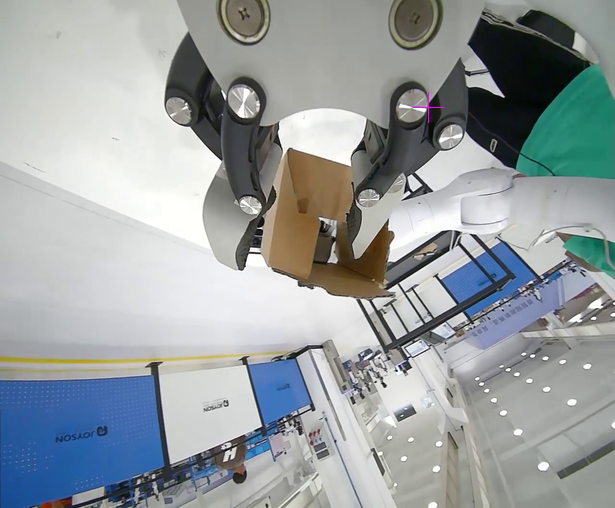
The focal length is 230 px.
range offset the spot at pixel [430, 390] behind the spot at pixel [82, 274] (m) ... 3.76
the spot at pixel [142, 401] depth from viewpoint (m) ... 2.24
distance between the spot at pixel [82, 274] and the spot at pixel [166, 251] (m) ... 0.49
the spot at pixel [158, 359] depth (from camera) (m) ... 2.53
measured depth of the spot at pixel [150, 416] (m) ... 2.21
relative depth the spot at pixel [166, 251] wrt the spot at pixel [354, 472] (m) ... -1.82
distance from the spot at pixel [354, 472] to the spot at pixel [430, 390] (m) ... 2.67
